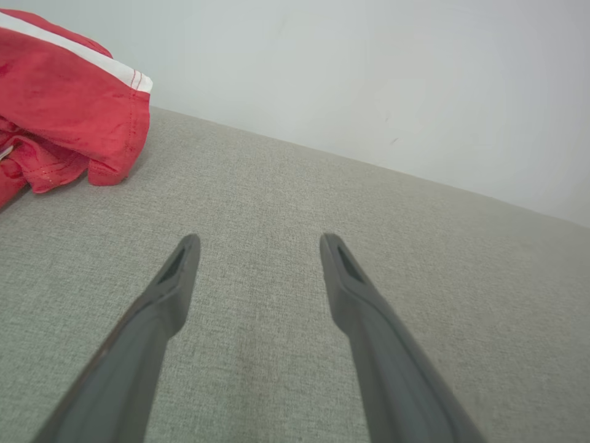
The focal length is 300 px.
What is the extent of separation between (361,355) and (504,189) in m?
0.79

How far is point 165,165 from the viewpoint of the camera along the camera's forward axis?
28.4cm

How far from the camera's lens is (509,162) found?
68.0 centimetres

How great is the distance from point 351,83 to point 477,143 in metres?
0.29

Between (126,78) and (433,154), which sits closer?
(126,78)

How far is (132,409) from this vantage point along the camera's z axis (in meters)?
0.05

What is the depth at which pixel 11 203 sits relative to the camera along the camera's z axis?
0.19 m

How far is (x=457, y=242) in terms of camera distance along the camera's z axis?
13.02 inches

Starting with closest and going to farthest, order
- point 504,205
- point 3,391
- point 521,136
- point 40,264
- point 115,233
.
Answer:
point 3,391 → point 40,264 → point 115,233 → point 504,205 → point 521,136

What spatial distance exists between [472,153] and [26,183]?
0.75m

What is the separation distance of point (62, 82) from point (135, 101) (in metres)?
0.06

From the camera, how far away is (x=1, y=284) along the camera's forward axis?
149 mm

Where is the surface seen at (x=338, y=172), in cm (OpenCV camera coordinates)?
(5.5, -6.1, 39.1)

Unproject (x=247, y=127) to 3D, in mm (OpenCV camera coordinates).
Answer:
(-97, -194, 614)

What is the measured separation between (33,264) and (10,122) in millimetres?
111

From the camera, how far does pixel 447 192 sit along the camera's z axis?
45.4cm

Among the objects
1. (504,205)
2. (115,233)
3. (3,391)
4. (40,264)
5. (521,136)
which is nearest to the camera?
(3,391)

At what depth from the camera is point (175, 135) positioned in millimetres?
345

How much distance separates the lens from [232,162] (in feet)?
1.07

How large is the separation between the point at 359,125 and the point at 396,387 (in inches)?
24.25

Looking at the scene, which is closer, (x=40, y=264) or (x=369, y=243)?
(x=40, y=264)

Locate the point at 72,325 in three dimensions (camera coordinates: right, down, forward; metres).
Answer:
(-0.124, 0.058, 0.148)

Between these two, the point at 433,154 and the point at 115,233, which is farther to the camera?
the point at 433,154
